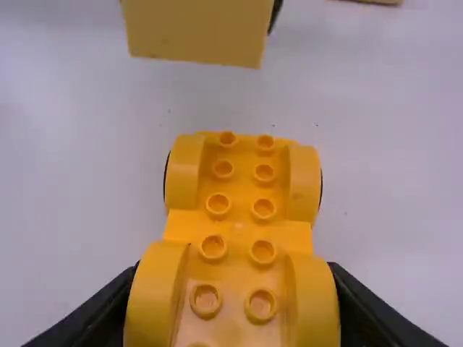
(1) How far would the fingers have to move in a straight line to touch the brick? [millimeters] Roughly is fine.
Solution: Around 75 millimeters
